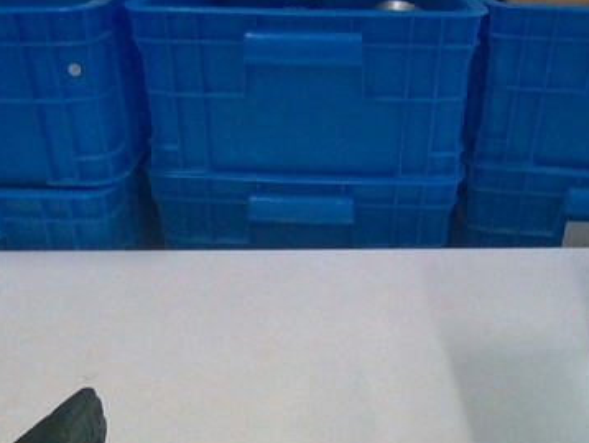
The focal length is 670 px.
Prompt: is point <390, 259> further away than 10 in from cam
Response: yes

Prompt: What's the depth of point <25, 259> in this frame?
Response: 61.6 cm

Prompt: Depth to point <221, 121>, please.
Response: 62.3 cm

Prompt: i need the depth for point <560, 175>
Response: 65.6 cm

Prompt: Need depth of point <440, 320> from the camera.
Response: 52.2 cm

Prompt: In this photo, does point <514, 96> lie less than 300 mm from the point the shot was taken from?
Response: no

